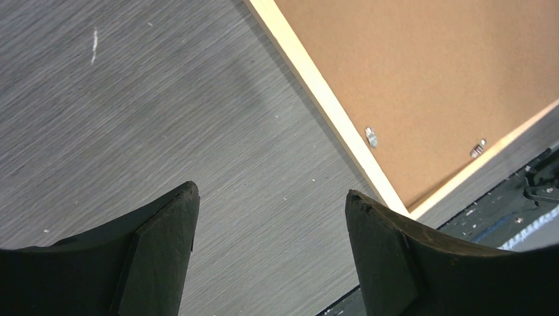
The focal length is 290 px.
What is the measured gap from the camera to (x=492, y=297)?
5.3cm

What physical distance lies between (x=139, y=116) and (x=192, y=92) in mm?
46

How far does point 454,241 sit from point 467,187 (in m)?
0.338

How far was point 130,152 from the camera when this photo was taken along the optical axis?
23.5 cm

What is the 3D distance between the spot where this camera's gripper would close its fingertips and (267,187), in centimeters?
13.4

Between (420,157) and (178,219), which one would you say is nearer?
(178,219)

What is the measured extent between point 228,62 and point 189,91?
1.54 inches

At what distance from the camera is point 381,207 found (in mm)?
113

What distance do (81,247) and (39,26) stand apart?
0.658ft

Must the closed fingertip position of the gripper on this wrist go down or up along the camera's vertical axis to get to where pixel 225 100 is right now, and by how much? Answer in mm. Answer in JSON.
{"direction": "up", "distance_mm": 68}

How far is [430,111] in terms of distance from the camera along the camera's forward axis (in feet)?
0.949

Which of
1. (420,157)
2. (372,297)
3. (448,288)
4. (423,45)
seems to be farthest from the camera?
(420,157)

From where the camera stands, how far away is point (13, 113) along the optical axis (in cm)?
20.4

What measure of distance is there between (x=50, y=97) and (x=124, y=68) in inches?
2.22

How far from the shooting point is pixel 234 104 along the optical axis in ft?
0.801

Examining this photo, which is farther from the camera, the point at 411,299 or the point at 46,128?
the point at 46,128

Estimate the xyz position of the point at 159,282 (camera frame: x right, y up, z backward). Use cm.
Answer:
(-4.1, -4.2, -9.6)

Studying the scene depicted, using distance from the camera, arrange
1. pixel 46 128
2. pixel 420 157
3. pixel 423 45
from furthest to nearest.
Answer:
1. pixel 420 157
2. pixel 423 45
3. pixel 46 128

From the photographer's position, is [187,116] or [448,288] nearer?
[448,288]

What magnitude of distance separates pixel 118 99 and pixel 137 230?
170mm

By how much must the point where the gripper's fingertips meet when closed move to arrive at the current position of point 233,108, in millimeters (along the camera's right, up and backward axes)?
(-37, 62, -96)

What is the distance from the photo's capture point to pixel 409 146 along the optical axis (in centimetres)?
29.9

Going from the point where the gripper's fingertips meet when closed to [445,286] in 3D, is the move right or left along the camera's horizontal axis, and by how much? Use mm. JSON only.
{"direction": "right", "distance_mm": 39}

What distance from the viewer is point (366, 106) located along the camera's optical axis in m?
0.267

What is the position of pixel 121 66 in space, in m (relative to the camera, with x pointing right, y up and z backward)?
(-0.118, 0.069, -0.211)

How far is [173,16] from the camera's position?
20.9 centimetres

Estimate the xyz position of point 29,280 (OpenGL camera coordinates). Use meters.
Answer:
(-0.044, -0.021, -0.049)
